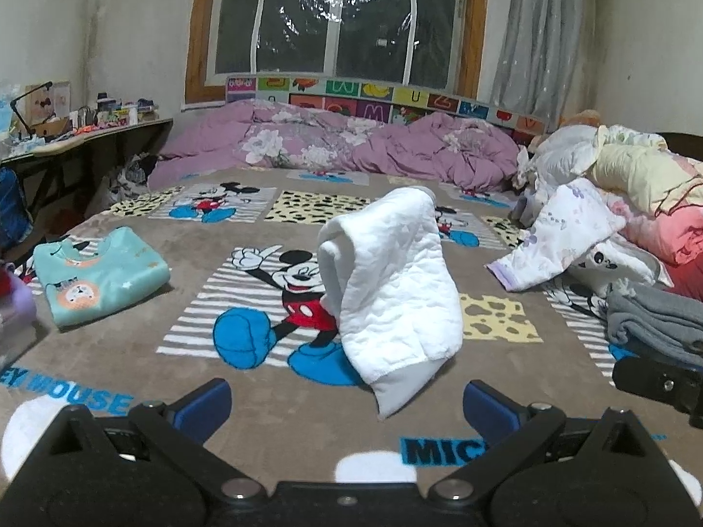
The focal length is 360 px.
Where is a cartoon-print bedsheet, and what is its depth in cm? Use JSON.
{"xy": [239, 313], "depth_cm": 46.5}
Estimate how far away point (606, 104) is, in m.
1.343
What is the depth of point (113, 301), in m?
0.422
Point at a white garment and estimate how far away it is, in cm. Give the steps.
Position in the image: (390, 290)
Endpoints: (367, 206), (413, 395)
Apparent size = √((413 - 367)² + (395 - 206)²) = 195 px
True size ≈ 19.5 cm
Depth = focal length × true size / apparent size = 360 × 19.5 / 195 = 36.0 cm
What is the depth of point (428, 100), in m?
1.563
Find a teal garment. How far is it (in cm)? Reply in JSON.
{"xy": [84, 287], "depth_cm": 40.0}
